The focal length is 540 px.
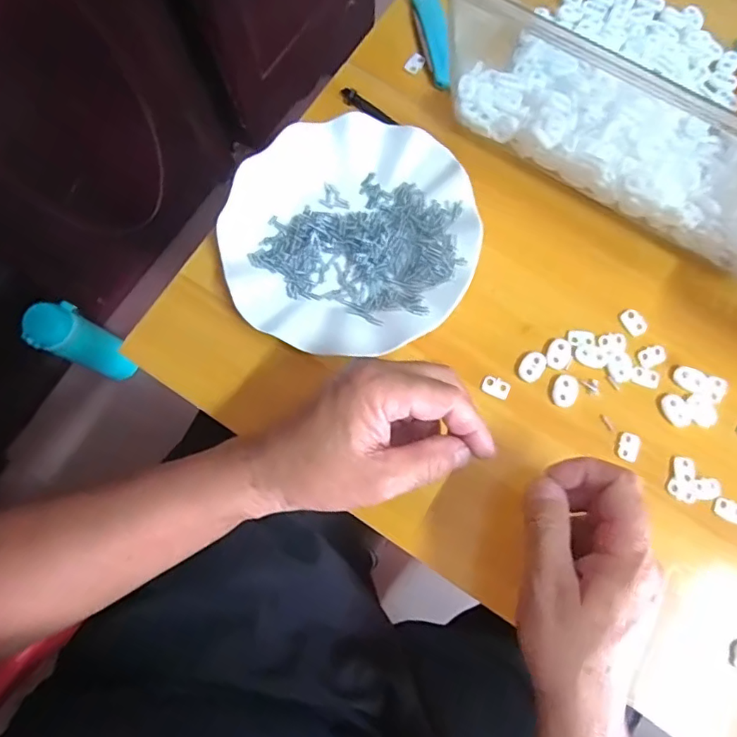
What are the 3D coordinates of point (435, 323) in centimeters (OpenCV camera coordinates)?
(4.7, -3.1, 37.6)

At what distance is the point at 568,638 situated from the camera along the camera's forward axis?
0.26m

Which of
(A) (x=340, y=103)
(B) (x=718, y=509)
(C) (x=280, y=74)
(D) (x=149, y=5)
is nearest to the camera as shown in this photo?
(B) (x=718, y=509)

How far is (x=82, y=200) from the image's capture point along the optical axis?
0.81m

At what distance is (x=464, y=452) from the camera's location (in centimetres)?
29.9

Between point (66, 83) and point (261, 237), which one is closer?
point (261, 237)

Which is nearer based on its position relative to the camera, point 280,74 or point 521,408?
point 521,408

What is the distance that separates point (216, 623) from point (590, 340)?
1.125ft

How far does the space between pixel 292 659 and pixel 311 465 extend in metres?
0.20

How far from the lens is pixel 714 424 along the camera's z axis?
37.4 centimetres

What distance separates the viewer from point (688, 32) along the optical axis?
0.43 meters

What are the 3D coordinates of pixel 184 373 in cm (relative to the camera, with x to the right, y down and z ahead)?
(-13.2, 0.3, 38.5)

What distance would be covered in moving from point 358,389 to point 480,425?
7.1 cm

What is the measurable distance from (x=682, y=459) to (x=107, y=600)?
38.1 cm

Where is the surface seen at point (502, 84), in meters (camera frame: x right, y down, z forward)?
(0.103, -0.218, 0.413)

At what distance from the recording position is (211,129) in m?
0.81

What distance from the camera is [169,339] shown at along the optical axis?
0.39 metres

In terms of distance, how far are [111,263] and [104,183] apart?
13.5 cm

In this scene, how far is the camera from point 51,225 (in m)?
0.77

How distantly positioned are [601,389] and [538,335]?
5.8 centimetres

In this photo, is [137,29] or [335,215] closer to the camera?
[335,215]

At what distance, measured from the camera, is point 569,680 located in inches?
10.17

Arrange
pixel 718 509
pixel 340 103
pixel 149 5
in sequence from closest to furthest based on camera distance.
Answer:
pixel 718 509, pixel 340 103, pixel 149 5
